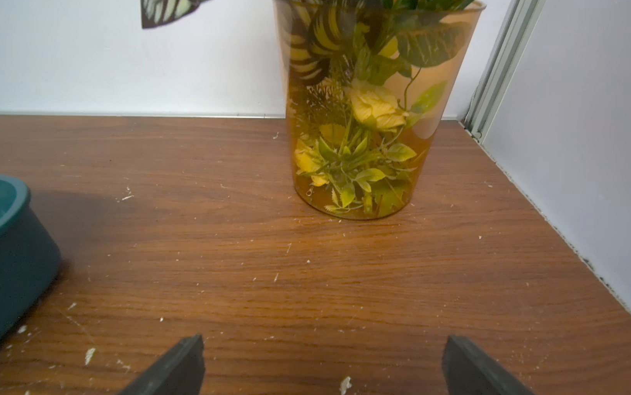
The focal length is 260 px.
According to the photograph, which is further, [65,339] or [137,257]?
[137,257]

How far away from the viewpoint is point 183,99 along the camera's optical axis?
1.452ft

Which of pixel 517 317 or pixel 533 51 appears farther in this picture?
pixel 533 51

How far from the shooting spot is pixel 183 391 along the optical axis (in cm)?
8.5

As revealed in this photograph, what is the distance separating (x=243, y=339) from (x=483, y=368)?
15.4 cm

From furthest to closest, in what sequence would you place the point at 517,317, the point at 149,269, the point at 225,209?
the point at 225,209
the point at 149,269
the point at 517,317

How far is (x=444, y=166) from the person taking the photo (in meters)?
0.365

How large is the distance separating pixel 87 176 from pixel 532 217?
0.534 meters

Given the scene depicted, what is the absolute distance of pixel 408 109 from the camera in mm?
205

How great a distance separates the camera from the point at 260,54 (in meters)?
0.404

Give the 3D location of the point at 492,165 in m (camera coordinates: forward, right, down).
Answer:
(0.374, 0.249, -0.042)

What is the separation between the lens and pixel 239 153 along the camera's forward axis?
0.380 meters

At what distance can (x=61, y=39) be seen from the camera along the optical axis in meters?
0.395

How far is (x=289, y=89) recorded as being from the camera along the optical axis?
0.229m

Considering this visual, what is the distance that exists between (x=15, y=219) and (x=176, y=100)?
0.329 m

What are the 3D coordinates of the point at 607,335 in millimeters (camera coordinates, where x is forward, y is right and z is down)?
(192, 216, 95)

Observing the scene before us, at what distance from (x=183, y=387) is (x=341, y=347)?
0.385 feet

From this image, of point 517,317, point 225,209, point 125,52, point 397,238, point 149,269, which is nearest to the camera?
point 517,317

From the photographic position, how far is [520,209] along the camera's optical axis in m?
0.301

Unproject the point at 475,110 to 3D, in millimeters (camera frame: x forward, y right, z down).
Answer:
(450, 271, -137)

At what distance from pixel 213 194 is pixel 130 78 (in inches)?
11.21

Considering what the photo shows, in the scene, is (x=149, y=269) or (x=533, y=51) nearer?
(x=149, y=269)

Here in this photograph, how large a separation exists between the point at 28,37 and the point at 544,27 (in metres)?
0.734
